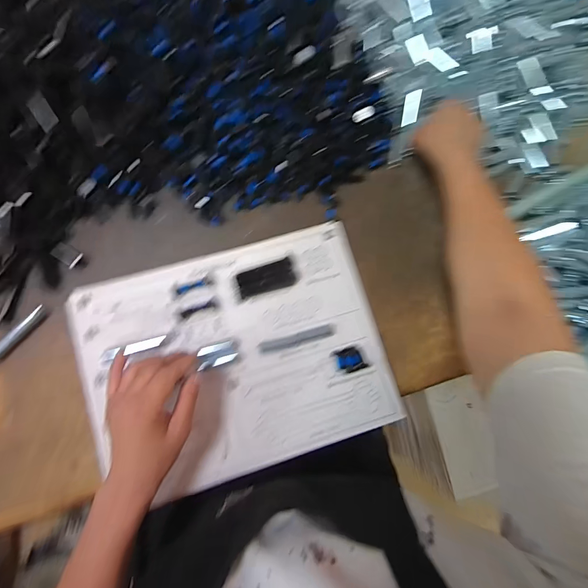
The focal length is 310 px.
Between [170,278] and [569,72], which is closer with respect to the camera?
[170,278]

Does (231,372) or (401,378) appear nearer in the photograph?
(231,372)

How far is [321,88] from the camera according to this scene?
1.424 feet

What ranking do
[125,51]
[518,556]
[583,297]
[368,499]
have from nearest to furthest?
[518,556] → [368,499] → [125,51] → [583,297]

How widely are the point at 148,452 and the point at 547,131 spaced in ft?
2.32

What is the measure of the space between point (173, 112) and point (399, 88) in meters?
0.35

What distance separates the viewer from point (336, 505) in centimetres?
27.2

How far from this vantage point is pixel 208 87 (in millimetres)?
411

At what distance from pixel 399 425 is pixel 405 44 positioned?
100.7 cm

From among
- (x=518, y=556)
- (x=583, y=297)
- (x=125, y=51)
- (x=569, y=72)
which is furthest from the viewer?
(x=569, y=72)

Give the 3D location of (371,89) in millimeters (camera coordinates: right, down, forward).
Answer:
(117, -312, 475)

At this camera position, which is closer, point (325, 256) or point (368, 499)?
point (368, 499)

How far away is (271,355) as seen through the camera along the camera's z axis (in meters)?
0.41

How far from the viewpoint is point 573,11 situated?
51.2 centimetres

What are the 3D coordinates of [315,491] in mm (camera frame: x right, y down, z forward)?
(20, 179, 286)

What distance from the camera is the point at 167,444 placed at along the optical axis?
304 millimetres

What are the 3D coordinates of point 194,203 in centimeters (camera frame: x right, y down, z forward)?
(-14.4, -13.1, 44.9)

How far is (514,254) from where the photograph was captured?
0.29m

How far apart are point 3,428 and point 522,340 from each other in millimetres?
591

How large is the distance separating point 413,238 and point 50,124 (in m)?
0.52

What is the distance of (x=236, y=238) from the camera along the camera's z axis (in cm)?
45.7

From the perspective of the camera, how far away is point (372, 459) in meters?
0.58

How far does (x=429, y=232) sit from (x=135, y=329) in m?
0.44
